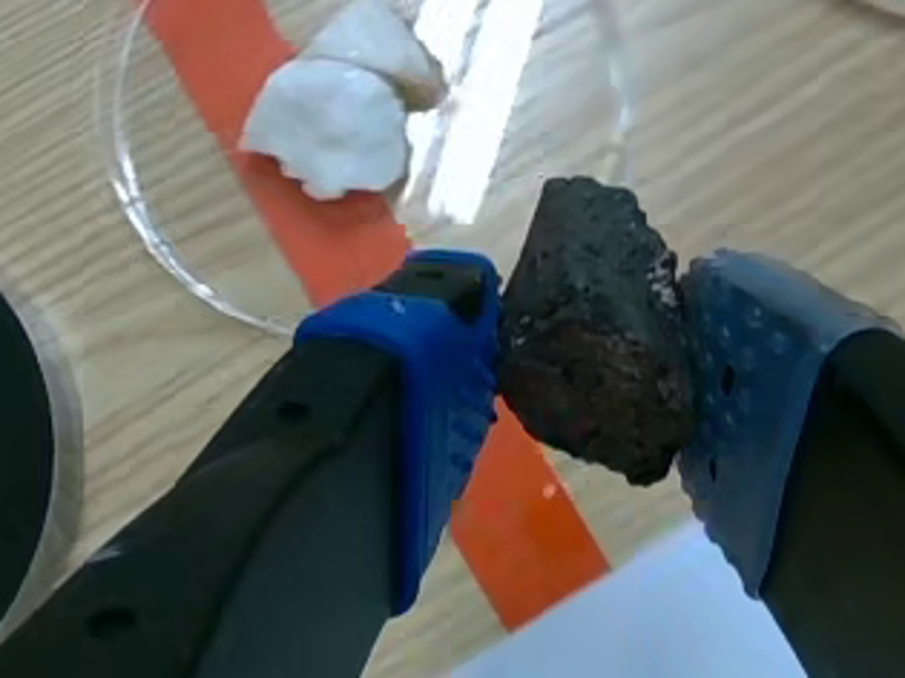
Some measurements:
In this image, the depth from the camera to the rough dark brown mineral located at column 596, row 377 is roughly 136 mm.
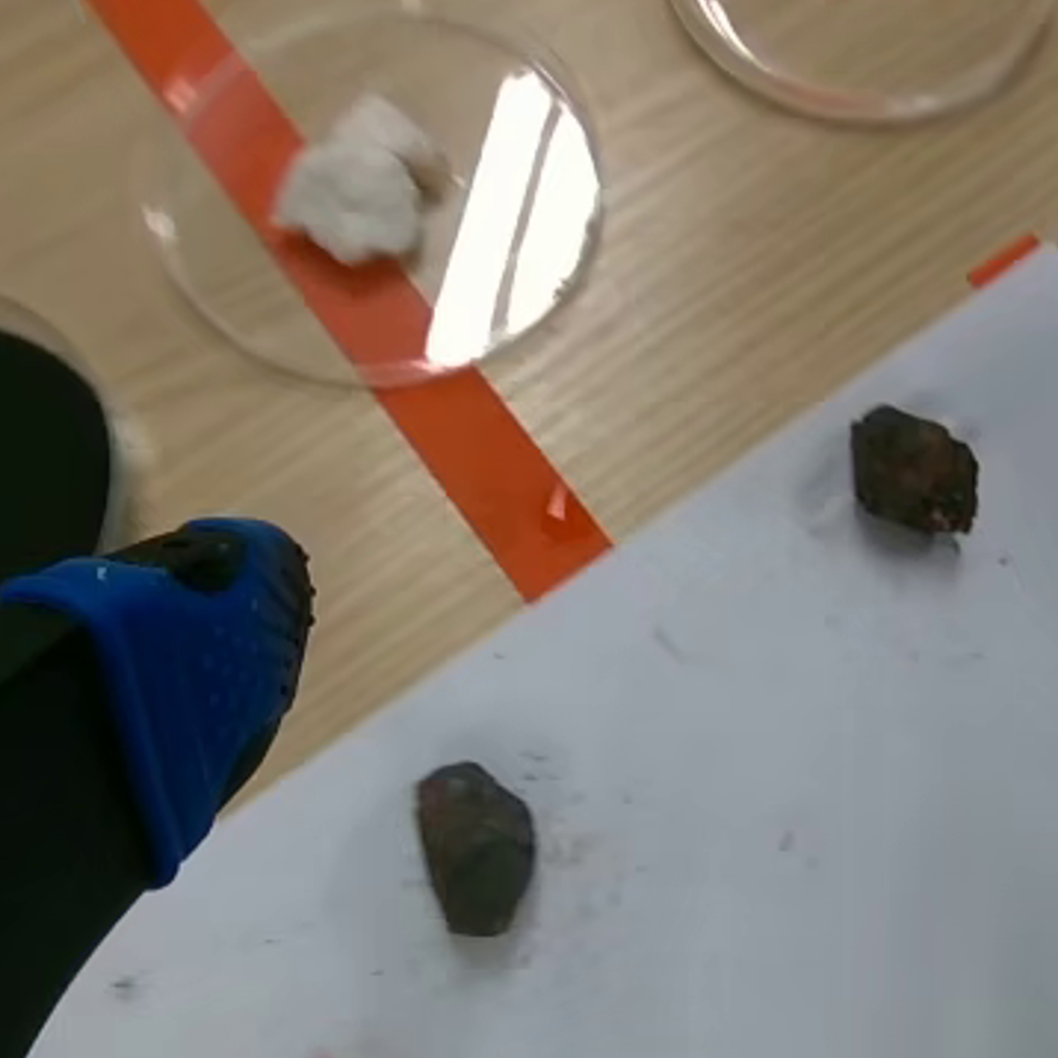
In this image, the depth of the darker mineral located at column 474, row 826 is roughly 190 mm.
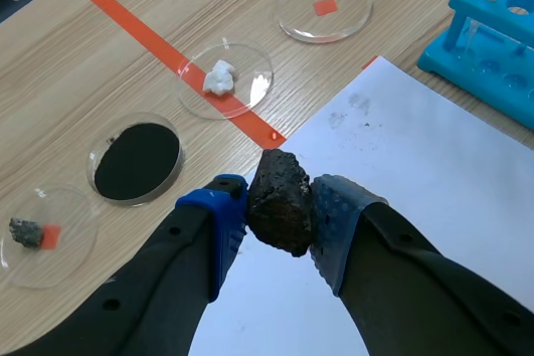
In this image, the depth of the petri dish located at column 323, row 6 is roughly 391 mm.
